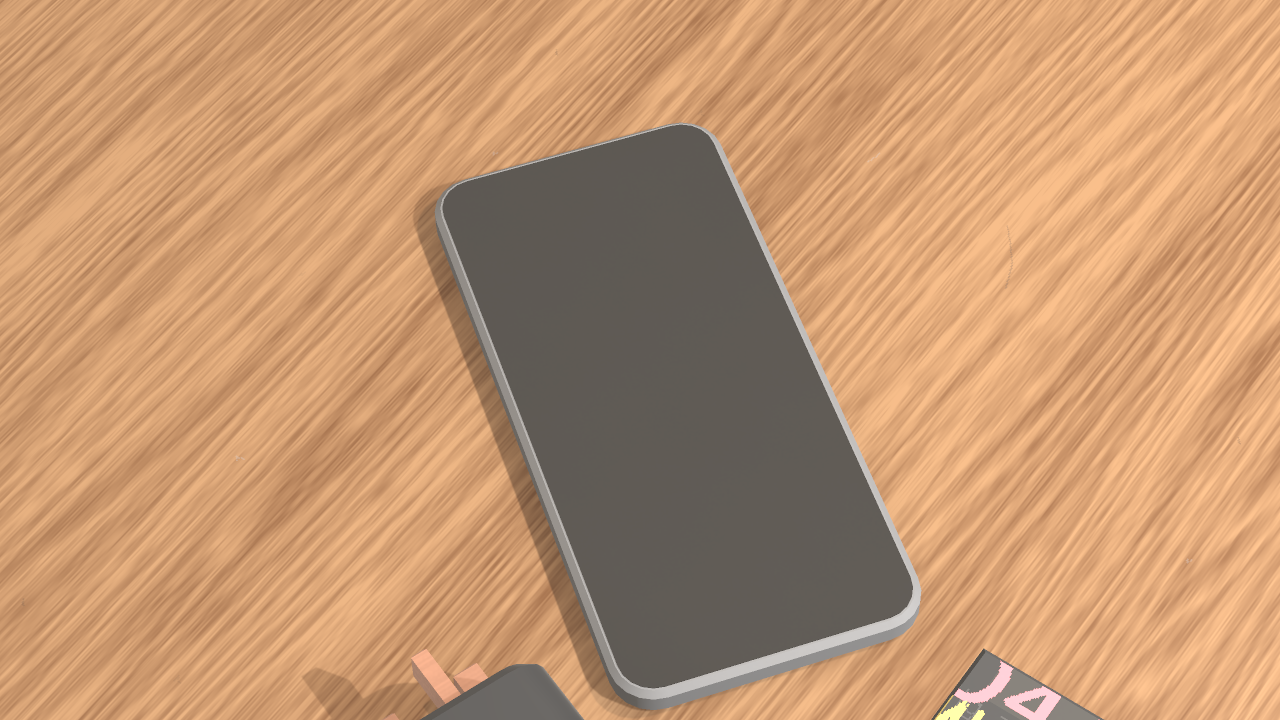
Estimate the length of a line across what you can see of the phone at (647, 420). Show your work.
Physical span ≈ 7.5 cm
Opposite edges: (527, 467), (816, 356)
Apparent span = √((816 - 527)² + (467 - 356)²) = 310 px
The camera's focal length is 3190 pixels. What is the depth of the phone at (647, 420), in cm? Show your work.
Distance = focal length × physical span / apparent span = 3190 × 7.5 / 310 = 77.2 cm
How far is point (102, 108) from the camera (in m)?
0.82
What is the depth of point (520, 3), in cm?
84.0
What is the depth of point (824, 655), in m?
0.72
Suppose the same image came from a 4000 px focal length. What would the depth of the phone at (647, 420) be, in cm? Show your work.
Distance = focal length × physical span / apparent span = 4000 × 7.5 / 310 = 96.8 cm
